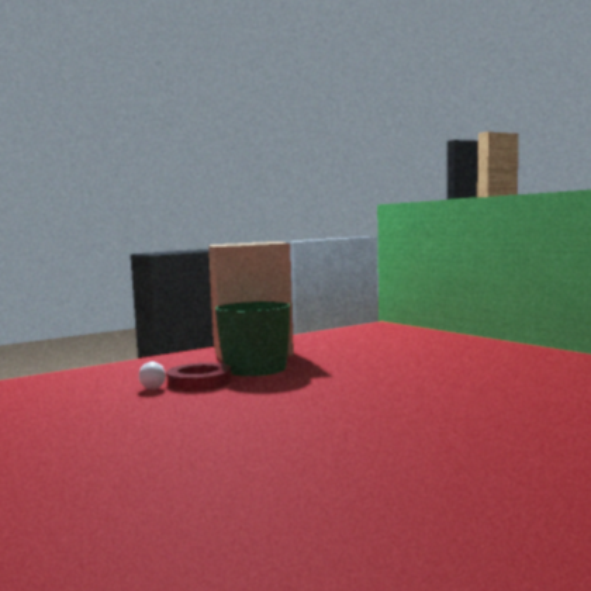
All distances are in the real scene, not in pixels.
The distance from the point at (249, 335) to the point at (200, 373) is 12 cm.
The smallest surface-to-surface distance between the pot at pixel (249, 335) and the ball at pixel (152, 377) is 13 cm.
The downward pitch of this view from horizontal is 7 degrees.
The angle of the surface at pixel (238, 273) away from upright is 0 degrees.
